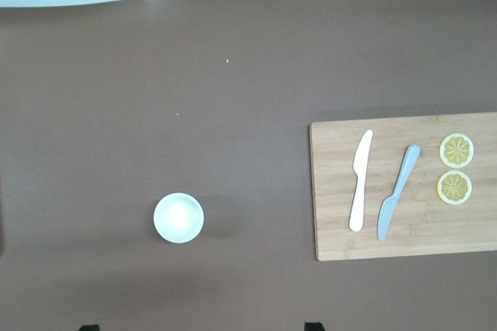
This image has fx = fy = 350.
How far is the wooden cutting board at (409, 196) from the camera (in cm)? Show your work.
Actual size ~ 23.6 cm
Edge pixels: (405, 117), (413, 254)
Size in the image = sqrt((413 - 405)**2 + (254 - 117)**2) = 137 px
Distance from the camera = focal length * actual size / size in the image = 350 * 23.6 / 137 = 60.3 cm
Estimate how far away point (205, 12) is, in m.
0.59
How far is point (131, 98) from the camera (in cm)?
60.1
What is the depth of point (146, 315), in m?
0.61
